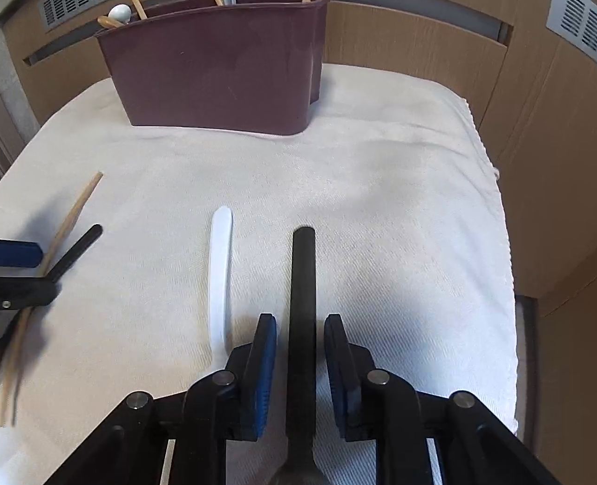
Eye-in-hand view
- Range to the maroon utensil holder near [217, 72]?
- 17.2 centimeters
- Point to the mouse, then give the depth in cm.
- I can't tell, because I don't see any mouse.
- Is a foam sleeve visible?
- nope
